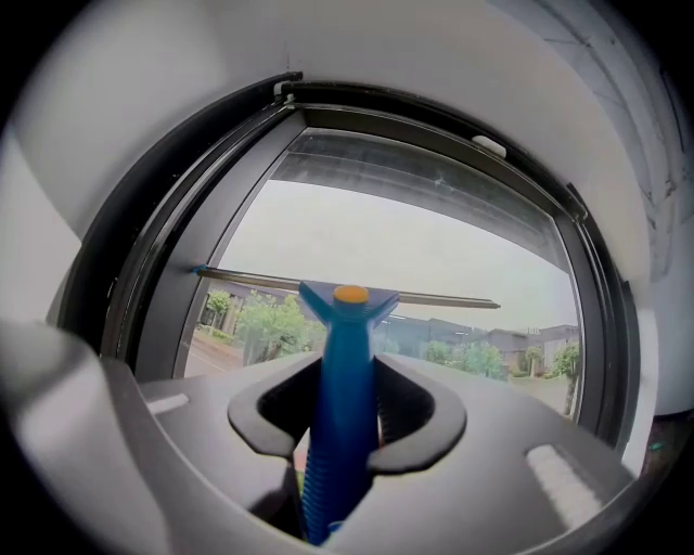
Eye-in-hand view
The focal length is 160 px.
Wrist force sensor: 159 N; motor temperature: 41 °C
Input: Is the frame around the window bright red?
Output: No, it's dark grey or black.
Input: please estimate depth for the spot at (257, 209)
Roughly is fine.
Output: 223mm
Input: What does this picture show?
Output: A fisheye view of a gripper holding a squeegee up to a dark-framed window, with greenery and buildings outside under a pale sky.
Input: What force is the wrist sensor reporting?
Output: The wrist force sensor reads 159 N.
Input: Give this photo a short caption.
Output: Gripper cleaning a window
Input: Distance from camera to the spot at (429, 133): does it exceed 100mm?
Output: yes
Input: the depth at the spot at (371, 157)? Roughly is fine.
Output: 275mm
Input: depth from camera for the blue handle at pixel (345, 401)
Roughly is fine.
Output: 73mm
